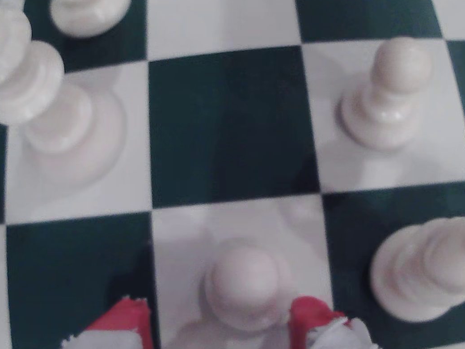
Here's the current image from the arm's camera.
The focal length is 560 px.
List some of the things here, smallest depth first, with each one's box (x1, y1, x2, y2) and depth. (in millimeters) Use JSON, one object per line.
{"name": "white chess pawn", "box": [204, 241, 296, 332], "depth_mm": 106}
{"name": "white chess pawn", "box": [340, 37, 432, 151], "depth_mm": 110}
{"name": "white chess pawn", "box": [25, 82, 127, 186], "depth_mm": 110}

